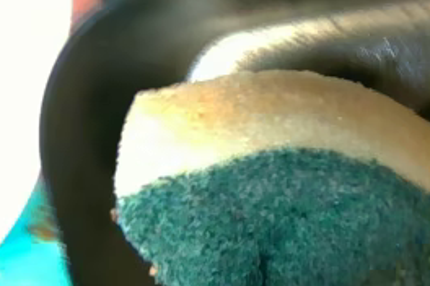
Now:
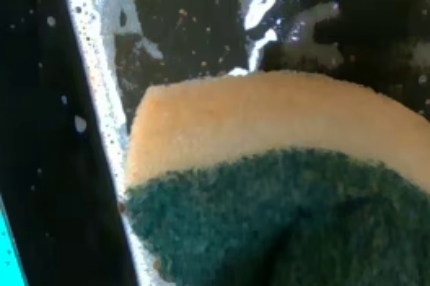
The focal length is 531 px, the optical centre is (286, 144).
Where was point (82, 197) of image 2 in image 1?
hidden
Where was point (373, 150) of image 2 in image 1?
moved
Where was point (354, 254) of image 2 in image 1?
moved
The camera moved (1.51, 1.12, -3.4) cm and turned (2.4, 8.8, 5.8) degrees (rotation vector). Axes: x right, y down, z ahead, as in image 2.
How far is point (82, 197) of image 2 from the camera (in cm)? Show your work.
Match in image 1: hidden, so can't triangulate
Estimated depth ≈ 14.4 cm
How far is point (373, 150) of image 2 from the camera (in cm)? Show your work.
Match in image 1: it moved, so can't triangulate
Estimated depth ≈ 8.1 cm
